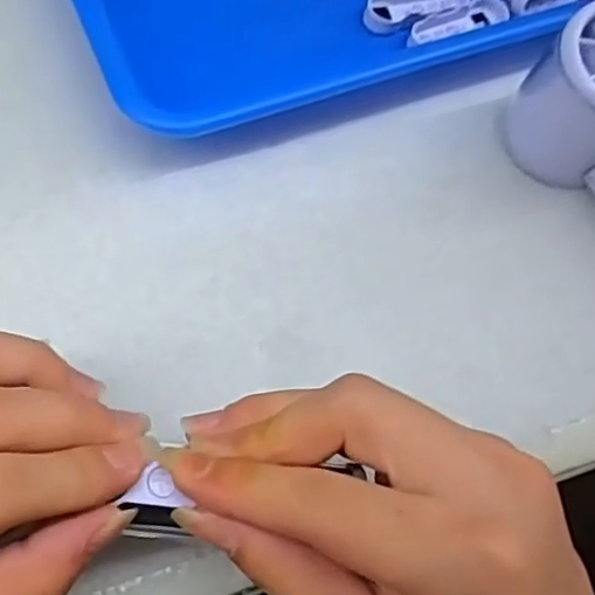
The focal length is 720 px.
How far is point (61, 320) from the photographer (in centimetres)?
27.5

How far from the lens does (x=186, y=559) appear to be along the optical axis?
0.246 m

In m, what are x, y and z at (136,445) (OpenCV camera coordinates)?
(-0.048, 0.044, 0.203)

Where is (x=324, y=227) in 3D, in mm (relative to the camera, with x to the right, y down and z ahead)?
(9, -29, 322)

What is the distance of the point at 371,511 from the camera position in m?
0.188

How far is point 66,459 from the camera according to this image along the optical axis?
182 millimetres

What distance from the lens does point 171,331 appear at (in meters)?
0.282

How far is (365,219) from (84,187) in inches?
4.87

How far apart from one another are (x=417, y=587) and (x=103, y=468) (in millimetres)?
87

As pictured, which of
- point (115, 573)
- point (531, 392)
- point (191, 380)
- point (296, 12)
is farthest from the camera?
point (296, 12)

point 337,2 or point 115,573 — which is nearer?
point 115,573

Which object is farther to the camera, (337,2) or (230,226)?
(337,2)

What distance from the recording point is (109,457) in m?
0.194

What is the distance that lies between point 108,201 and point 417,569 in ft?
0.638

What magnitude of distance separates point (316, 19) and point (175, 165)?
0.362 feet

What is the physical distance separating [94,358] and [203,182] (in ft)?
0.313

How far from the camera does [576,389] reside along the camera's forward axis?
12.16 inches

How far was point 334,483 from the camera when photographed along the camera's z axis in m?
0.194

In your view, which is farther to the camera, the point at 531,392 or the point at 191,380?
the point at 531,392

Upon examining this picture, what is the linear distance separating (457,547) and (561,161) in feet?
0.722

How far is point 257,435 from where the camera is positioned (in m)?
0.210

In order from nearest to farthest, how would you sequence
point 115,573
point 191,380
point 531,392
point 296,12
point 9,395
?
point 9,395, point 115,573, point 191,380, point 531,392, point 296,12

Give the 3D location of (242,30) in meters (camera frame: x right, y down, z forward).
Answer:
(-0.030, -0.130, 0.363)
